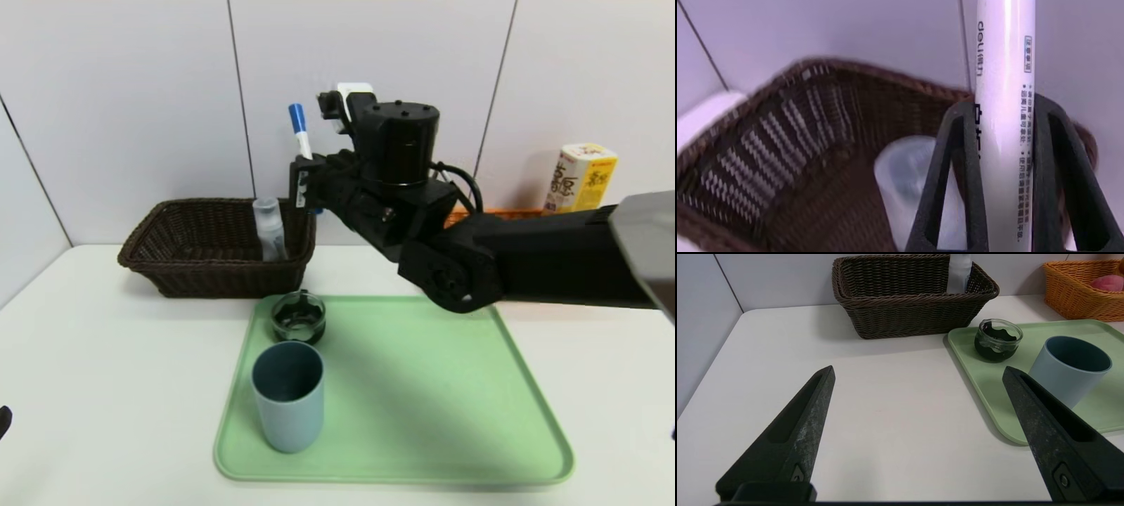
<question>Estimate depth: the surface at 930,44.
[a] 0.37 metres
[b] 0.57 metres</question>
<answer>[a] 0.37 metres</answer>
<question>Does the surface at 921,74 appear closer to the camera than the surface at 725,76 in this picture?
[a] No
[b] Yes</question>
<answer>[b] Yes</answer>
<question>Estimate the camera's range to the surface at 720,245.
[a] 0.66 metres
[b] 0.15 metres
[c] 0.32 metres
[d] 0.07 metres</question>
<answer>[c] 0.32 metres</answer>
